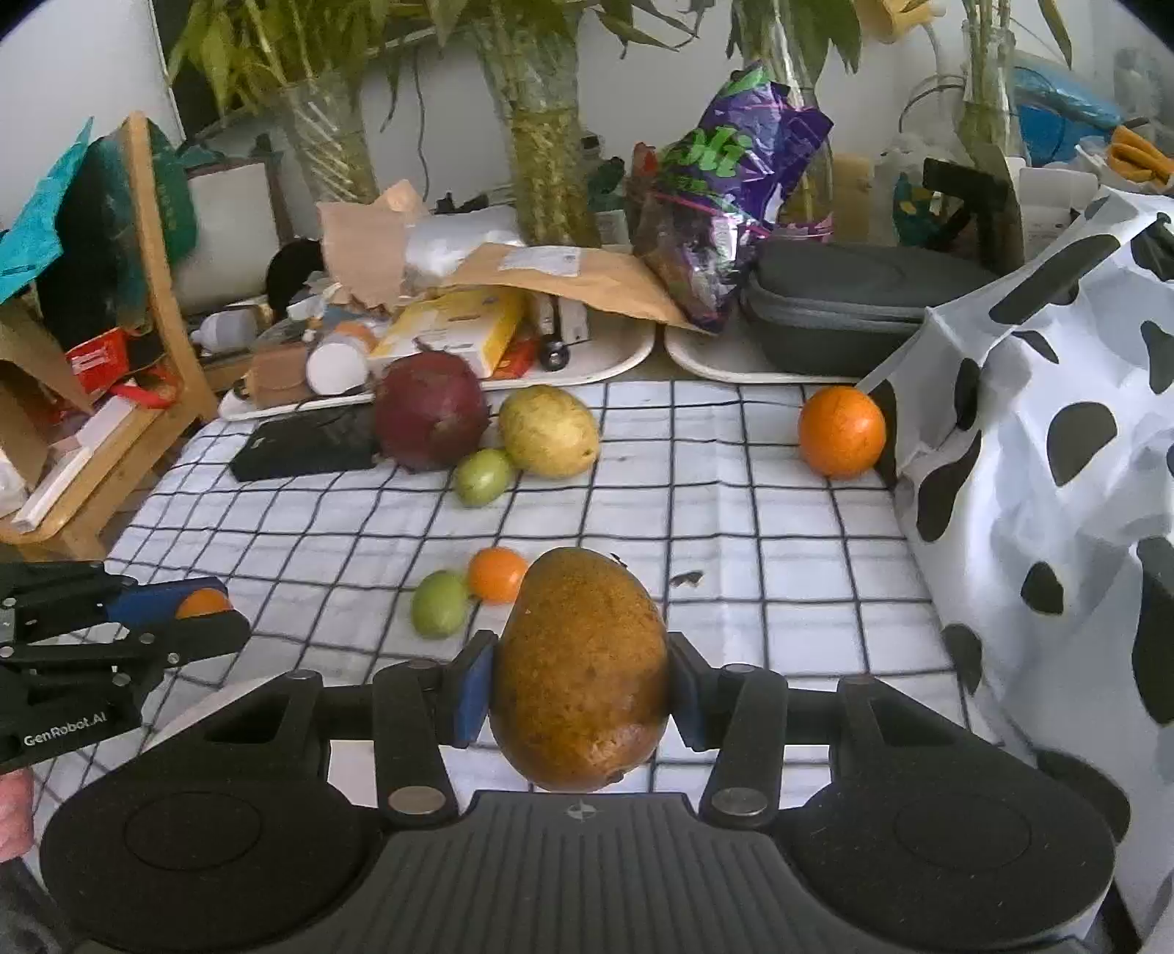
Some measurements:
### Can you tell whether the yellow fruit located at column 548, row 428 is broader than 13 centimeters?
No.

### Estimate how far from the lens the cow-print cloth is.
About 20.0 centimeters.

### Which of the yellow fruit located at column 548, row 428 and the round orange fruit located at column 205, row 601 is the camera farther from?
The yellow fruit.

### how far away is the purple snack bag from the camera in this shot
About 32.7 centimeters.

